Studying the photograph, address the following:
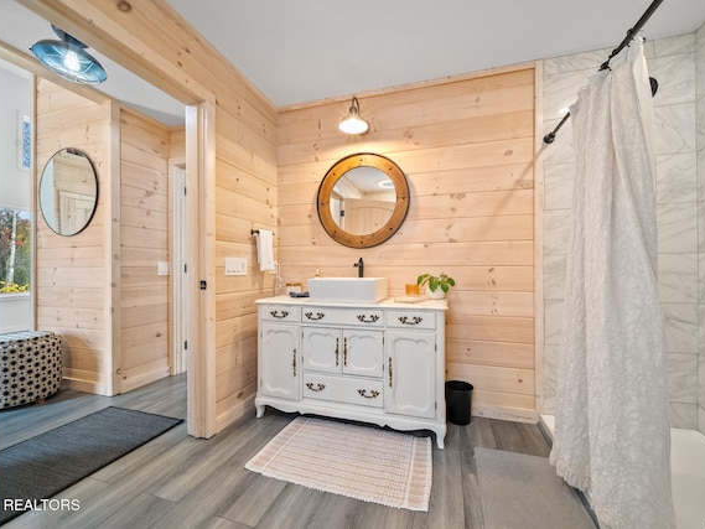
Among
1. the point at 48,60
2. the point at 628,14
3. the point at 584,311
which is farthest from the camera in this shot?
the point at 48,60

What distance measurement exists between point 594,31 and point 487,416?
2622mm

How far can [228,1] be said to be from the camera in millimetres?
1671

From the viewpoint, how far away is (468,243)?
2227 millimetres

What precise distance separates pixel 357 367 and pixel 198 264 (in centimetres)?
122

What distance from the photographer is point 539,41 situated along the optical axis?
1.89 m

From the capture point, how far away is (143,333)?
289 centimetres

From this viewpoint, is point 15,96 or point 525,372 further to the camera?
point 15,96

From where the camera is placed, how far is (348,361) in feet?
6.57

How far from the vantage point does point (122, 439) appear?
6.41 ft

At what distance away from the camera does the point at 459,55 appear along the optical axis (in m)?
2.03

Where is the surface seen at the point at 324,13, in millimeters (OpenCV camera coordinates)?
(-157, -1427, 1726)

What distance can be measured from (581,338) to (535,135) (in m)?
1.50

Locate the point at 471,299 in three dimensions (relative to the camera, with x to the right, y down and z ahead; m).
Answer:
(0.89, 0.26, 2.22)

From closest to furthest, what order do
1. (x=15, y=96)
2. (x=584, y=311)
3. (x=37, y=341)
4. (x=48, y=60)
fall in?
(x=584, y=311)
(x=48, y=60)
(x=37, y=341)
(x=15, y=96)

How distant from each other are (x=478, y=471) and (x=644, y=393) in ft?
3.13

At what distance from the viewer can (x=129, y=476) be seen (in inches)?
63.8

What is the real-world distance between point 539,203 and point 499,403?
145 centimetres

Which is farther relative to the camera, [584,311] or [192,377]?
[192,377]

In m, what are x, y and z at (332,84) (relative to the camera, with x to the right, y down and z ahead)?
(-0.15, -1.41, 2.38)

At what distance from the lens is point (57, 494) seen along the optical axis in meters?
1.50

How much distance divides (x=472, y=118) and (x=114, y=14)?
7.08 feet
